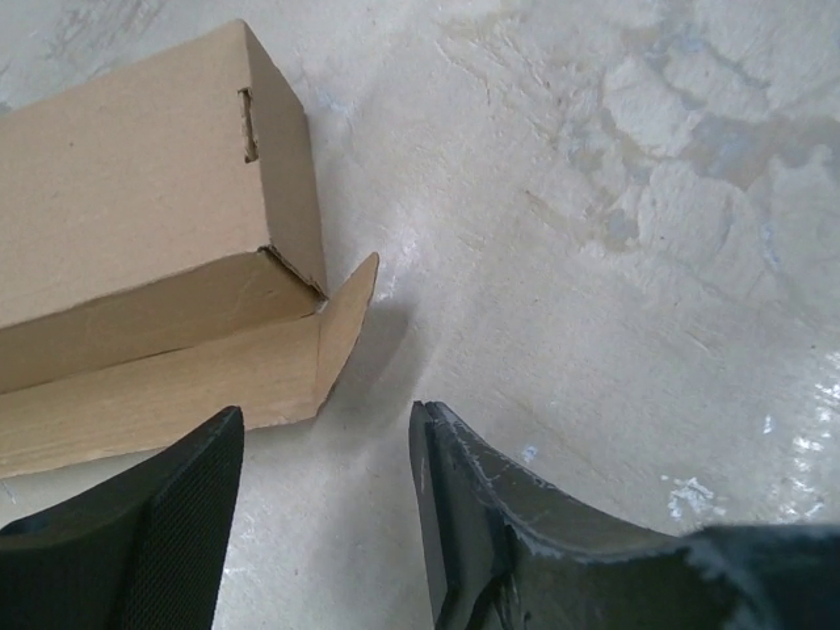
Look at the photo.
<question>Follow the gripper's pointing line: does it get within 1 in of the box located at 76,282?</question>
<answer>no</answer>
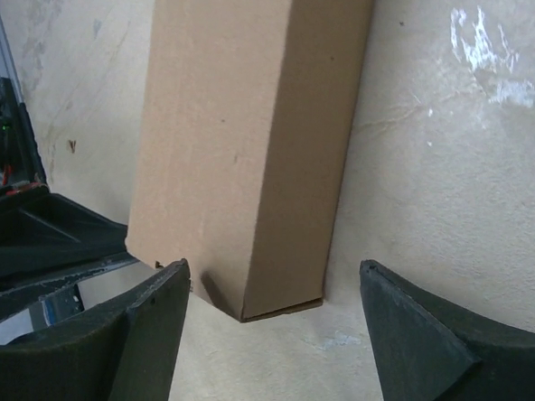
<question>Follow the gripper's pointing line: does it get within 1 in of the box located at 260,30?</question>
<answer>no</answer>
